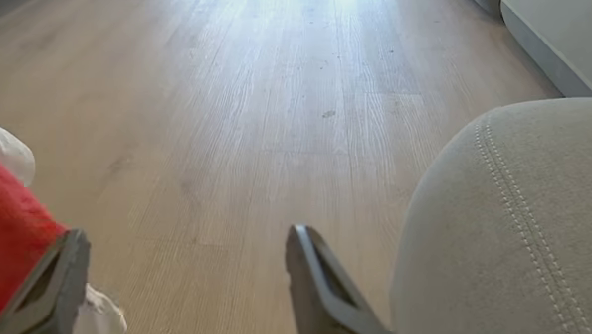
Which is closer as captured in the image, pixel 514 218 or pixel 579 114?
pixel 514 218

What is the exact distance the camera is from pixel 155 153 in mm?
1008

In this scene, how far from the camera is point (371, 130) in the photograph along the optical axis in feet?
3.660

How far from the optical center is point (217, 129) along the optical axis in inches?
43.44

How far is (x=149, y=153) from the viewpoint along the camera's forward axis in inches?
39.64

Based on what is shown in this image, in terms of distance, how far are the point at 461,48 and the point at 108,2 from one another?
4.390ft

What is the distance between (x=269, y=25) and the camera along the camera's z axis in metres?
1.675

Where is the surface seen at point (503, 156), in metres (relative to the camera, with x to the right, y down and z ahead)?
(0.152, -0.008, 0.413)

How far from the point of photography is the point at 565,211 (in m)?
0.342

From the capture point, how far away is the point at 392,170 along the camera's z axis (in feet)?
3.265

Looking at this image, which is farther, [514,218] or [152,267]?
[152,267]

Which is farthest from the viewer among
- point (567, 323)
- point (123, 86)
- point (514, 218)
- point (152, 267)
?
point (123, 86)

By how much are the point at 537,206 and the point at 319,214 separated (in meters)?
0.533

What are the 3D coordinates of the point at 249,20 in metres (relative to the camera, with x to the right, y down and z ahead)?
(-0.160, -0.506, 1.715)

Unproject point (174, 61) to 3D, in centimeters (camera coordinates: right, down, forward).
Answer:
(-35.4, -31.2, 142.1)

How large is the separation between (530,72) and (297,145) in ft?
2.202

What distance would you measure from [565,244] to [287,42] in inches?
51.55

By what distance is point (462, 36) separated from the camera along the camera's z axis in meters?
1.574

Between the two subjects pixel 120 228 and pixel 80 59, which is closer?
pixel 120 228

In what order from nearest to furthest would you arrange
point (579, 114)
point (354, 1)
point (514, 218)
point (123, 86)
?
point (514, 218), point (579, 114), point (123, 86), point (354, 1)

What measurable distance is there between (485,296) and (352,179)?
0.615 meters

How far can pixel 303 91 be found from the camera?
127.0 cm

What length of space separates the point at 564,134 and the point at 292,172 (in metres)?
0.597
